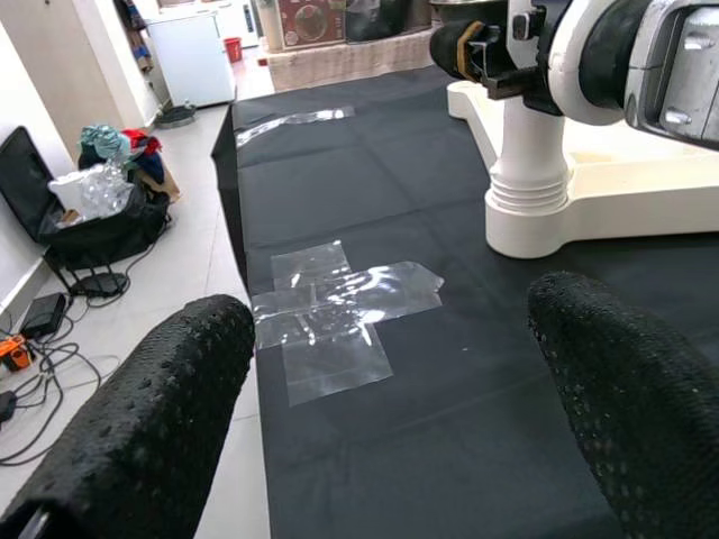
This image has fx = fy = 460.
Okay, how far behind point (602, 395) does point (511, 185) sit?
~220 millimeters
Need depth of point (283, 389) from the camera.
~238 millimeters
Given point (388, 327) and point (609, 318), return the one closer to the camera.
Point (609, 318)
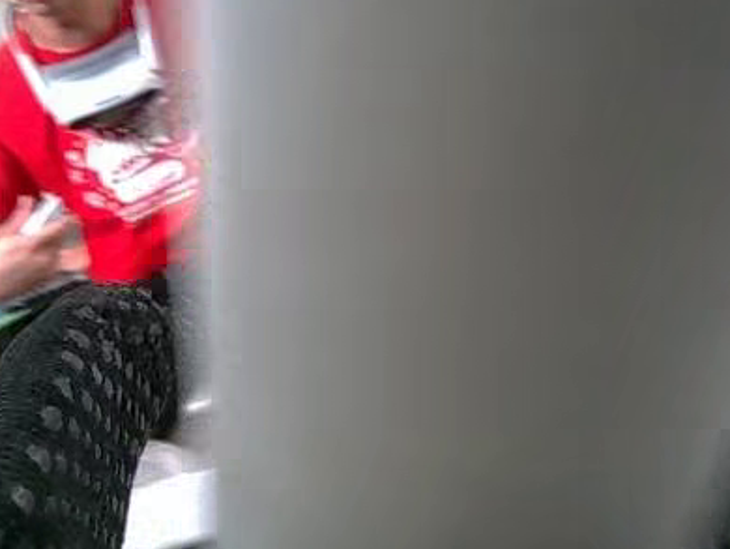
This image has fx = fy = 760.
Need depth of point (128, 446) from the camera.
~77 millimeters
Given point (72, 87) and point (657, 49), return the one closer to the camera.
Point (657, 49)
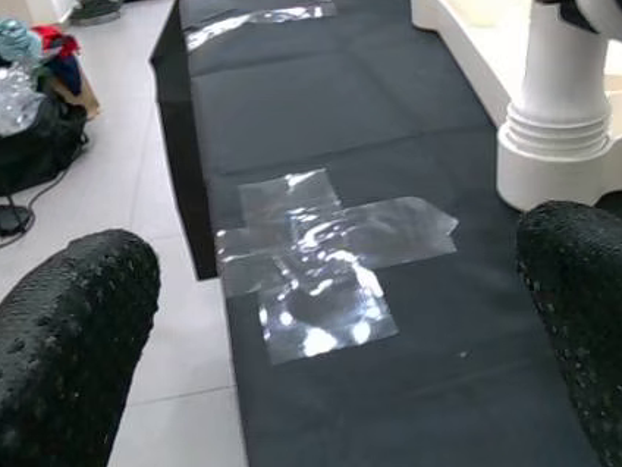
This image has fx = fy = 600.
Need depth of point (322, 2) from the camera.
~695 millimeters
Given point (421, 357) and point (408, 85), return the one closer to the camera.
Point (421, 357)
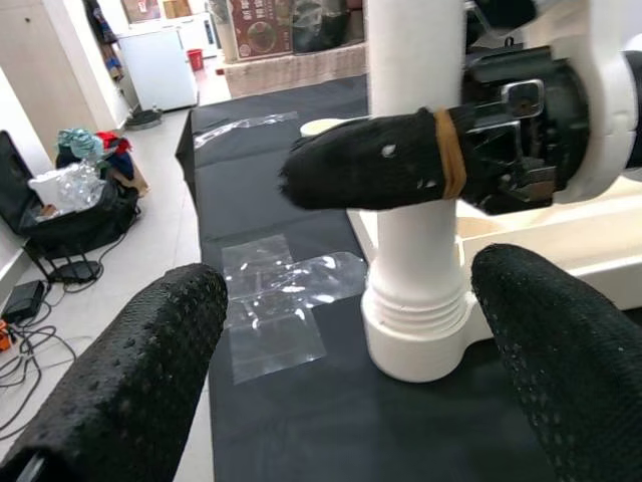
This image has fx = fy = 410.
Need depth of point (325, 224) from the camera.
~369 millimeters
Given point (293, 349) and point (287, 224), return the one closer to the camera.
Point (293, 349)
